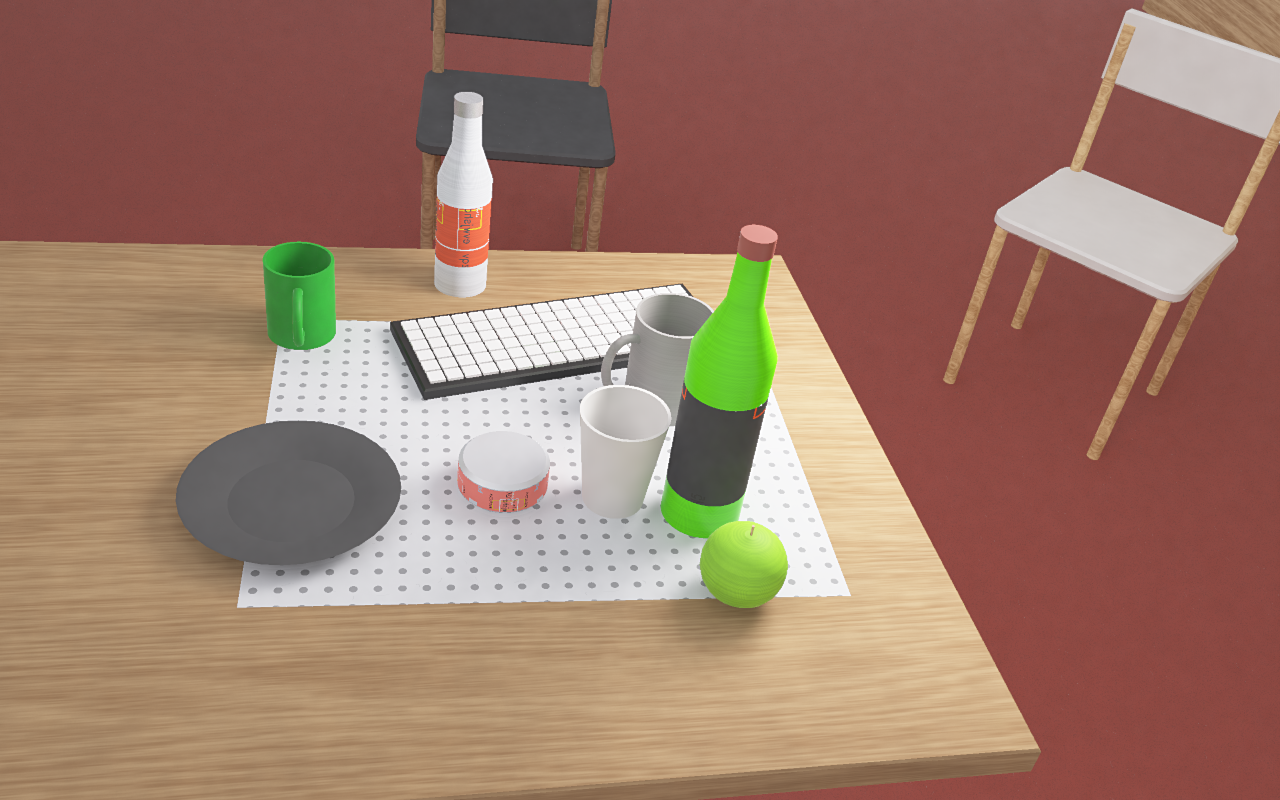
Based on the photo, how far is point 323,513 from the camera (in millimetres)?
1072

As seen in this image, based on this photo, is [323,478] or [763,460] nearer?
[323,478]

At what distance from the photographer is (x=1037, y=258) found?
3.078 metres

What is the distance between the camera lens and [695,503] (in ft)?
3.585

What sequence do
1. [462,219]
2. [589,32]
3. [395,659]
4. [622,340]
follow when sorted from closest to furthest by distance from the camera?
[395,659]
[622,340]
[462,219]
[589,32]

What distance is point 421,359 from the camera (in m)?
1.252

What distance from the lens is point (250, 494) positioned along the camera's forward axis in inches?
42.49

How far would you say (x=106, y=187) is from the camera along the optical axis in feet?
10.404

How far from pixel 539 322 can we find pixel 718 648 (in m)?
0.474

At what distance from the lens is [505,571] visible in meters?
1.050

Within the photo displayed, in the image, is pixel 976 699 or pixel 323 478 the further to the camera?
pixel 323 478

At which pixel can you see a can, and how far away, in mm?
[503,471], 1101 mm

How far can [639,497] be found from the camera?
3.657 ft

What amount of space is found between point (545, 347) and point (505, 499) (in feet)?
0.832

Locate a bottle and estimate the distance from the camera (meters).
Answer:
(723, 398), 1.019 meters

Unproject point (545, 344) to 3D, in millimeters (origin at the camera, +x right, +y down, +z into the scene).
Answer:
(-102, -60, 1303)

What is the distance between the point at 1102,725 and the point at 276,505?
1.638 m

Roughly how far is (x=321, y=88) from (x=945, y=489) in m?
2.384

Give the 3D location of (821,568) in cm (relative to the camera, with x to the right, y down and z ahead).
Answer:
(16.6, 15.5, 110.4)
